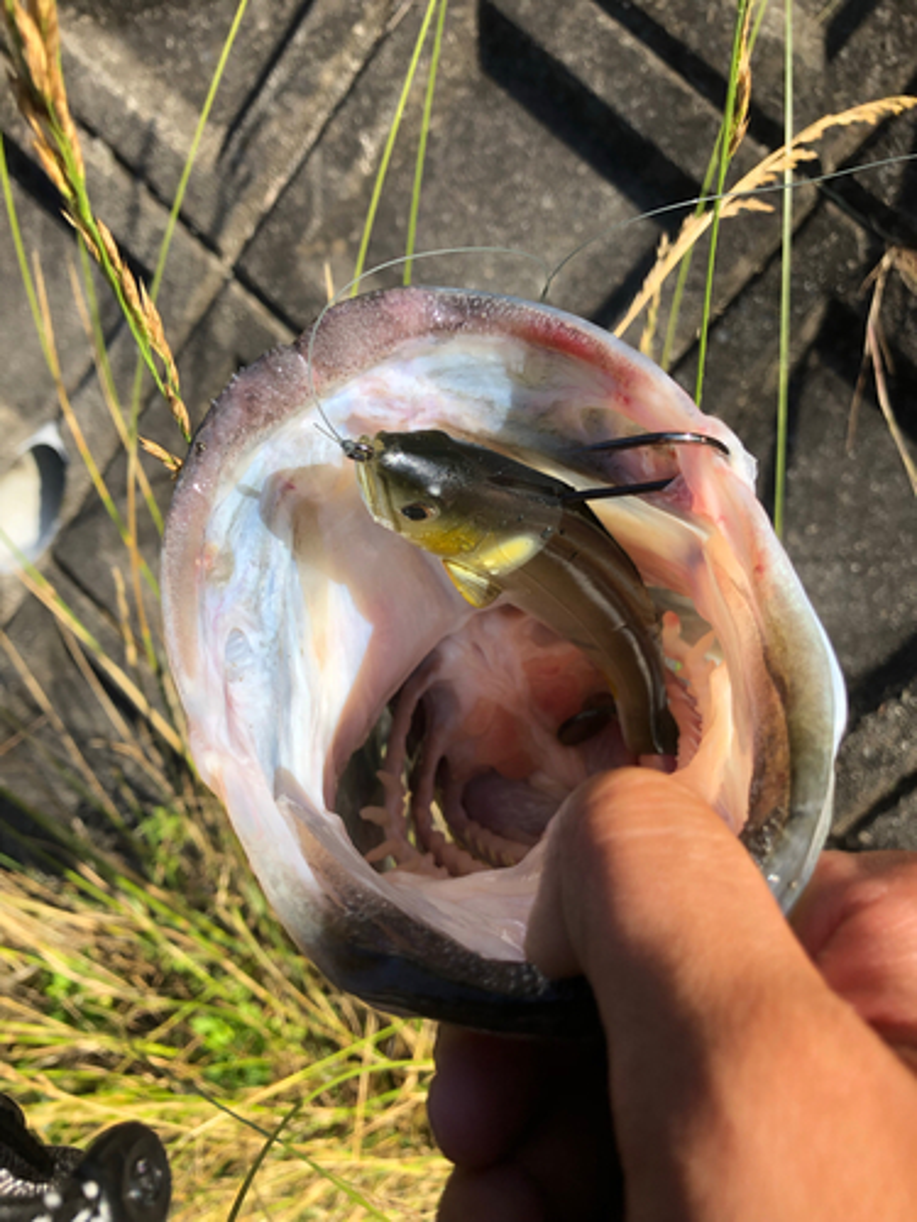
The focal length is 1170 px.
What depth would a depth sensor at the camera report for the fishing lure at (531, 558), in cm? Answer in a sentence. The camera depth at the fishing lure at (531, 558) is 17.1 centimeters.
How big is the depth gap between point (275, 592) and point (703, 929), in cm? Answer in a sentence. The camera's distance to point (275, 592) is greater than its distance to point (703, 929) by 5.0 centimeters.
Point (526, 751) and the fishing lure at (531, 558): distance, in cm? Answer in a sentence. distance from point (526, 751) to the fishing lure at (531, 558) is roughly 6.5 centimeters
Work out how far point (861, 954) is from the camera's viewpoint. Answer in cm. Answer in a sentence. The photo places point (861, 954) at a depth of 17.4 centimeters.
